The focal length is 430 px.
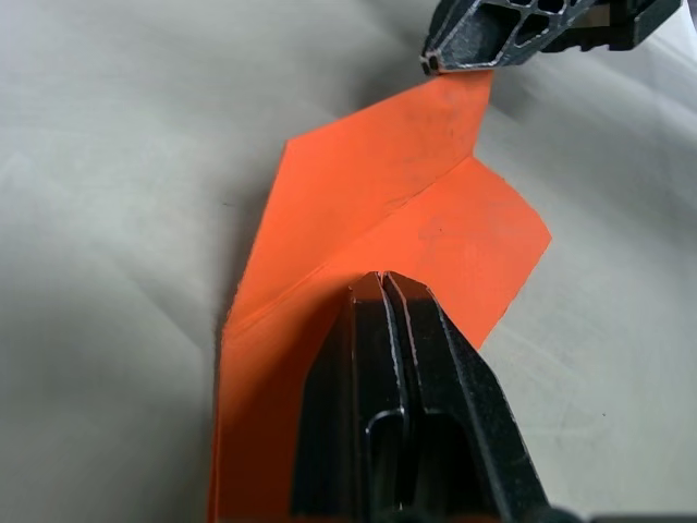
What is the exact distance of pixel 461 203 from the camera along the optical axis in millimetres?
125

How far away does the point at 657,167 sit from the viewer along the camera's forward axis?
0.194 meters

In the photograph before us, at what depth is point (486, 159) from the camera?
149mm

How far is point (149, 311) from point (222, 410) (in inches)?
1.03

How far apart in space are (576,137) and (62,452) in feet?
0.669

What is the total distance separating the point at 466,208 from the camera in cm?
12.5

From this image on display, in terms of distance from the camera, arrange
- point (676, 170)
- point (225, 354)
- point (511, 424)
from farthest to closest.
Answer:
1. point (676, 170)
2. point (225, 354)
3. point (511, 424)

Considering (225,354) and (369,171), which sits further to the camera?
(369,171)

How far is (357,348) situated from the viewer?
0.220 feet

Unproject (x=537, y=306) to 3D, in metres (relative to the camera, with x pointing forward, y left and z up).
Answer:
(0.120, -0.053, -0.013)

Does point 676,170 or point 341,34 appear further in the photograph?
point 676,170

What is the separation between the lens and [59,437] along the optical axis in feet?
0.230

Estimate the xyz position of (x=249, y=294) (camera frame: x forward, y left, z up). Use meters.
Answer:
(0.085, 0.019, -0.007)

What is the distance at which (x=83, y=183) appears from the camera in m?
0.094

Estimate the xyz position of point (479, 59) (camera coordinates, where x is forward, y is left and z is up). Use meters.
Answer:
(0.124, -0.038, 0.059)

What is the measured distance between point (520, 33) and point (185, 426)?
13.1 centimetres

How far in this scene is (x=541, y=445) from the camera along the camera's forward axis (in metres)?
0.096

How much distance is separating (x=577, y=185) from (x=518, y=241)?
1.93 inches

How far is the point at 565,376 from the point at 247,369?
8.1 cm

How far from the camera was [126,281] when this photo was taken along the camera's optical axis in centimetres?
8.7

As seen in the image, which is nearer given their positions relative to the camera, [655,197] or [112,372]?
[112,372]

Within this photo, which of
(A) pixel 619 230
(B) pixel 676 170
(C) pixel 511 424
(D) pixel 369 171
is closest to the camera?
(C) pixel 511 424

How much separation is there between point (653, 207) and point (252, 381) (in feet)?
0.573
